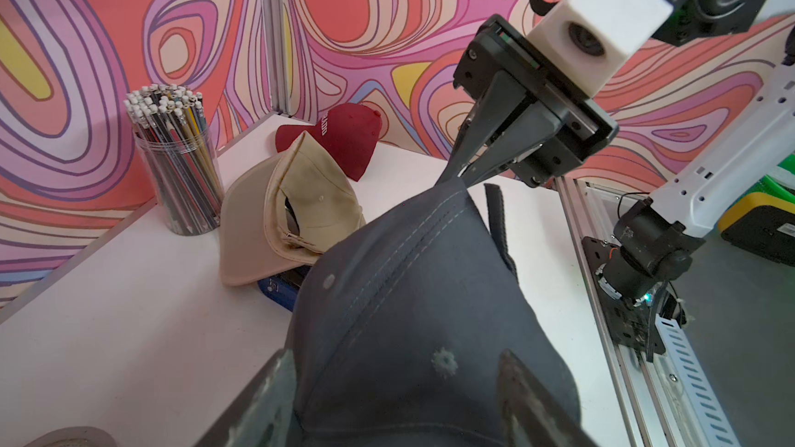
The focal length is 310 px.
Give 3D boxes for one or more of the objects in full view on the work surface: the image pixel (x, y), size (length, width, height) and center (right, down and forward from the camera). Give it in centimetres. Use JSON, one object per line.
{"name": "blue object", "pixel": [275, 288], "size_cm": [5.4, 1.6, 2.9], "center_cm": [-15.5, 8.2, 40.8]}

